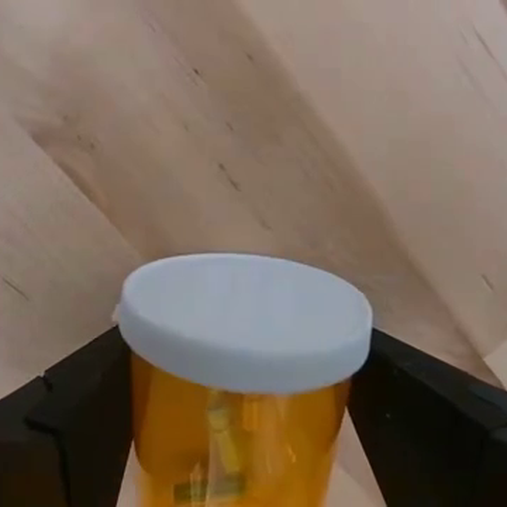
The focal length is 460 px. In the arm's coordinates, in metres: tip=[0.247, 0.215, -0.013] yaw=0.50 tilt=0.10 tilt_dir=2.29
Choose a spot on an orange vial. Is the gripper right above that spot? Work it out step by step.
Orange vial: pixel (235, 417)
Spot straight below the gripper: (246, 331)
Error right in the picture: about -0.004 m
Error up in the picture: about 0.001 m
Picture right, in the arm's axes = (cos(yaw), sin(yaw)) = (cos(0.50), sin(0.50)) = (0.878, 0.479)
Picture up, in the arm's axes = (-sin(yaw), cos(yaw)) = (-0.479, 0.878)
Move = error right * picture right + error up * picture up = -0.004 * (0.878, 0.479) + 0.001 * (-0.479, 0.878) = (-0.004, -0.001) m
Target = tip + move = (0.247, 0.215) + (-0.004, -0.001) = (0.243, 0.214) m
Length of the move = sqrt((-0.004)^2 + (-0.001)^2) = 0.004 m
Lined up (within 0.02 m)? 0.004 < 0.02, so yes
